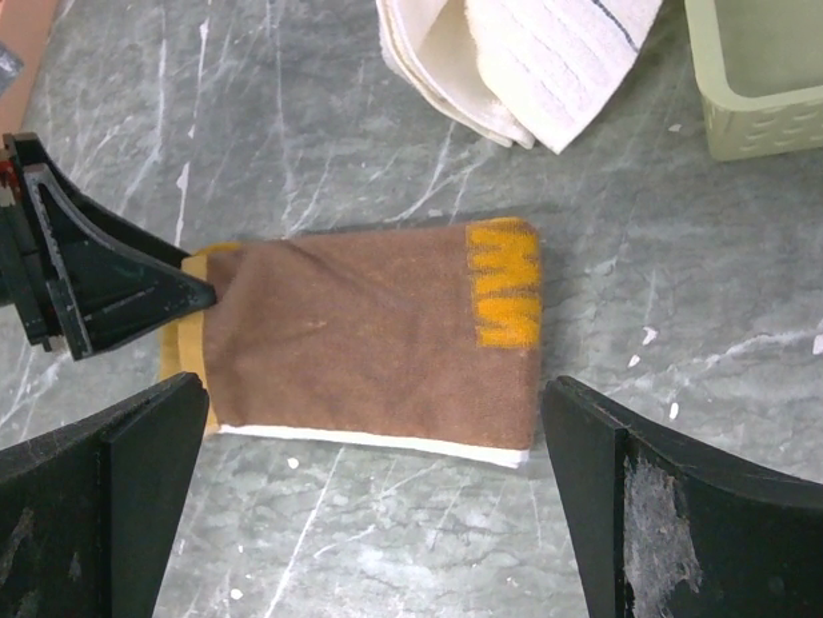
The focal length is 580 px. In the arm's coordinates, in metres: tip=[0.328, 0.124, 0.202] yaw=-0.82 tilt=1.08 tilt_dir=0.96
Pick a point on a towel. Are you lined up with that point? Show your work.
Towel: pixel (362, 343)
Spot straight below the gripper: (498, 403)
Gap right in the picture ~ -0.081 m
Gap up in the picture ~ 0.036 m
Picture right, in the arm's axes = (cos(yaw), sin(yaw)) = (cos(-0.82), sin(-0.82)) = (0.682, -0.731)
Picture up, in the arm's axes = (-sin(yaw), cos(yaw)) = (0.731, 0.682)
Move = gap right * picture right + gap up * picture up = -0.081 * (0.682, -0.731) + 0.036 * (0.731, 0.682) = (-0.029, 0.084) m
Goal = tip + move = (0.328, 0.124) + (-0.029, 0.084) = (0.299, 0.208) m
Length of the move = sqrt((-0.029)**2 + 0.084**2) = 0.089 m
Lined up (within 0.02 m)? 0.089 >= 0.02, so no
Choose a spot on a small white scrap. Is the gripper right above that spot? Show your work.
Small white scrap: pixel (822, 343)
Spot straight below the gripper: (498, 403)
Gap right in the picture ~ 0.154 m
Gap up in the picture ~ 0.029 m
Picture right, in the arm's axes = (cos(yaw), sin(yaw)) = (cos(-0.82), sin(-0.82)) = (0.682, -0.731)
Picture up, in the arm's axes = (-sin(yaw), cos(yaw)) = (0.731, 0.682)
Move = gap right * picture right + gap up * picture up = 0.154 * (0.682, -0.731) + 0.029 * (0.731, 0.682) = (0.126, -0.093) m
Goal = tip + move = (0.328, 0.124) + (0.126, -0.093) = (0.454, 0.031) m
Length of the move = sqrt(0.126**2 + (-0.093)**2) = 0.157 m
Lined up (within 0.02 m)? 0.157 >= 0.02, so no
